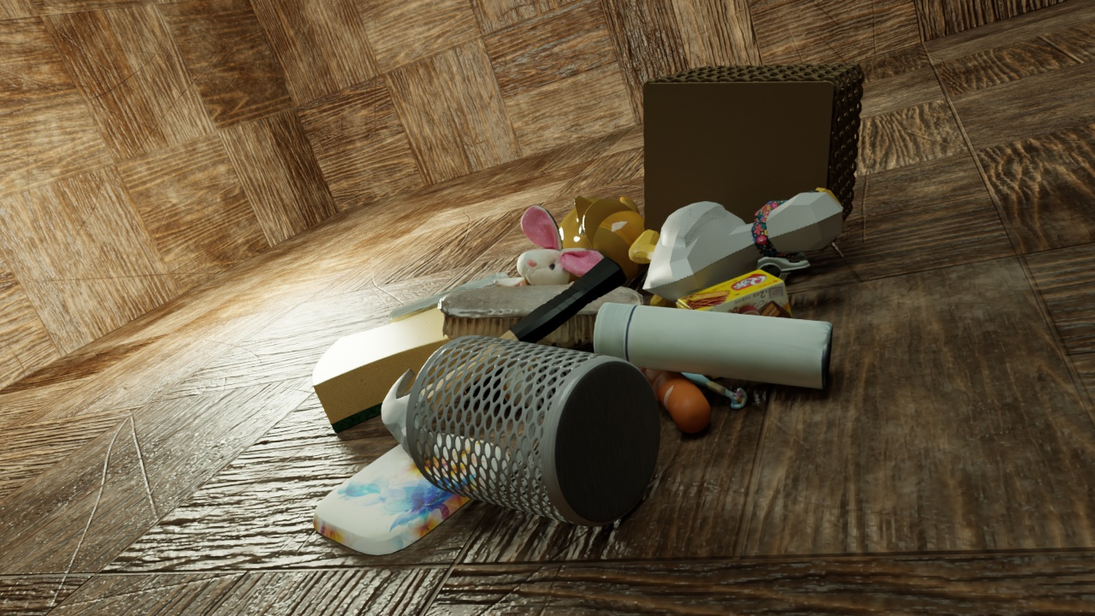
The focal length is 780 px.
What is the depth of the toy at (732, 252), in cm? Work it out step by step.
Edge pixels: (649, 264), (843, 211)
True size across the view ≈ 24.5 cm
Apparent size = √((843 - 649)² + (264 - 211)²) = 201 px
Depth = focal length × true size / apparent size = 780 × 24.5 / 201 = 95.1 cm
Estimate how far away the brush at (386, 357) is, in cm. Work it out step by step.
Edge pixels: (313, 389), (444, 324)
True size across the view ≈ 21.4 cm
Apparent size = √((444 - 313)² + (389 - 324)²) = 146 px
Depth = focal length × true size / apparent size = 780 × 21.4 / 146 = 114.3 cm
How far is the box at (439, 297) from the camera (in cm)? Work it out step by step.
Edge pixels: (388, 316), (507, 274)
True size across the view ≈ 21.2 cm
Apparent size = √((507 - 388)² + (316 - 274)²) = 126 px
Depth = focal length × true size / apparent size = 780 × 21.2 / 126 = 131.2 cm
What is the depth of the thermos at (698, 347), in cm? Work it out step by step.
Edge pixels: (593, 332), (830, 356)
True size across the view ≈ 24.0 cm
Apparent size = √((830 - 593)² + (356 - 332)²) = 238 px
Depth = focal length × true size / apparent size = 780 × 24.0 / 238 = 78.7 cm
